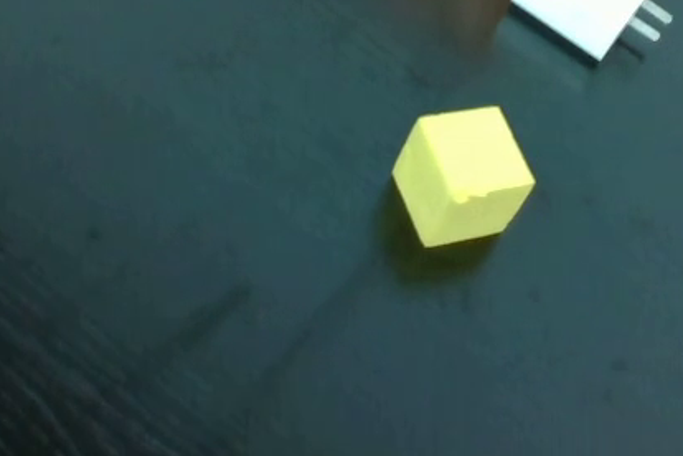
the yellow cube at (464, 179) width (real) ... 4.8cm.
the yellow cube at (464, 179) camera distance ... 35.7cm.
